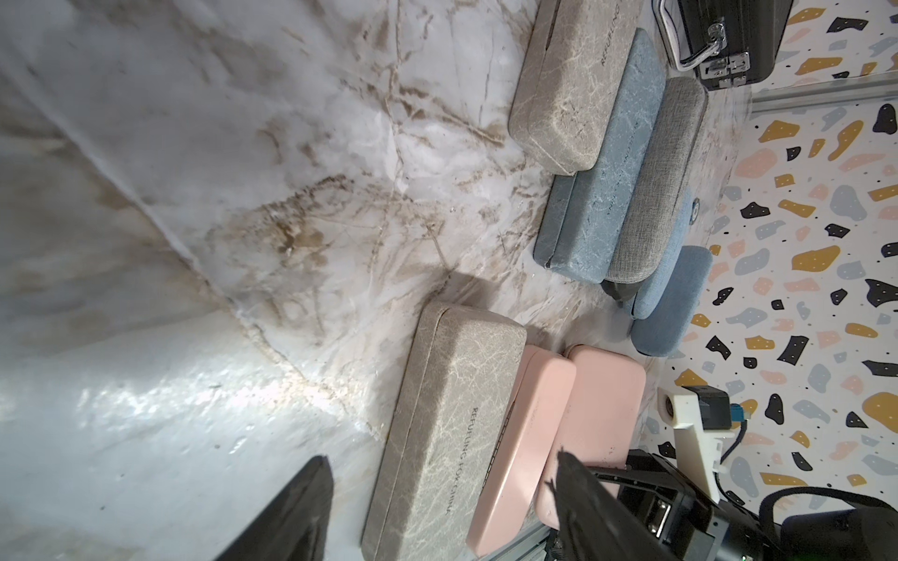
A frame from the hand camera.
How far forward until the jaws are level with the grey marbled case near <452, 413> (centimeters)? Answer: 6 cm
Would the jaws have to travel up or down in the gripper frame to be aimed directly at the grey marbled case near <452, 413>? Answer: down
